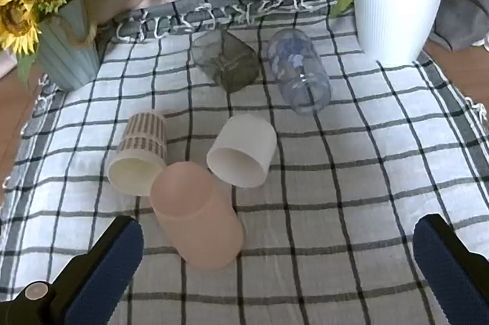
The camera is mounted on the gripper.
Question: If the photo is trimmed a little at a time from the bottom, which of the pink cup seen at 192,209 or the white cup seen at 242,151 gets cut off first?
Answer: The pink cup.

Question: Sorting by position in the frame with the highest in the image listed first, which of the pink cup seen at 192,209 or the white cup seen at 242,151 comes first?
Answer: The white cup.

